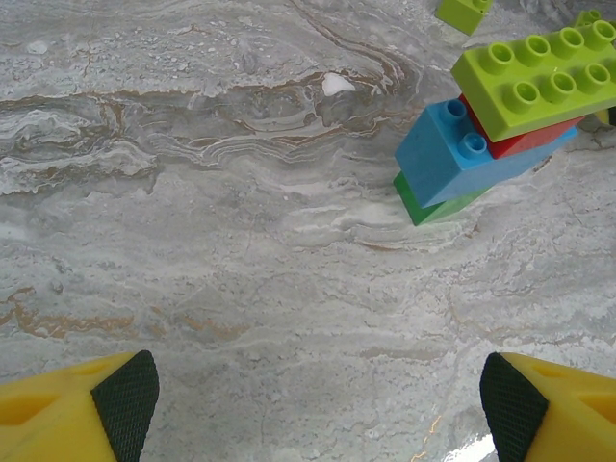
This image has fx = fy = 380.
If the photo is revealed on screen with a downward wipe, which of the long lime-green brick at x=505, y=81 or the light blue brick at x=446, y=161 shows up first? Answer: The long lime-green brick.
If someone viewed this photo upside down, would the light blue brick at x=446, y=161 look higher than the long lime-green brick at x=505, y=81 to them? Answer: Yes.
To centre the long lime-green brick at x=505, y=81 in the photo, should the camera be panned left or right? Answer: Right.
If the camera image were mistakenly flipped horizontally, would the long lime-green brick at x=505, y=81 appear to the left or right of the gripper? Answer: Left.
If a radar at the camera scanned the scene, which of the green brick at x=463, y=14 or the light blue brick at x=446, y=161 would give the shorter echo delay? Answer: The light blue brick.
